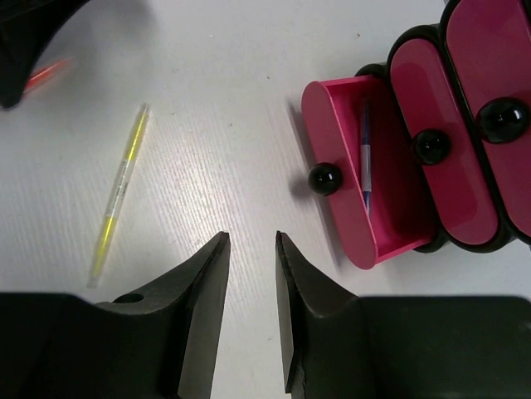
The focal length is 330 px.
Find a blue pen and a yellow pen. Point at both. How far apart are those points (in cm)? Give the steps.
Blue pen: pixel (366, 124), depth ≈ 33.5 cm
Yellow pen: pixel (137, 133), depth ≈ 27.5 cm
Offset across the image ≈ 21.4 cm
Depth offset = 33.5 - 27.5 = 6.0 cm
Distance = √(offset across the image² + depth offset²) = √(21.4² + 6.0²) = 22.2 cm
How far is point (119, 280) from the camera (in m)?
0.254
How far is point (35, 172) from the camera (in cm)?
24.4
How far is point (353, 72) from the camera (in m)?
0.368
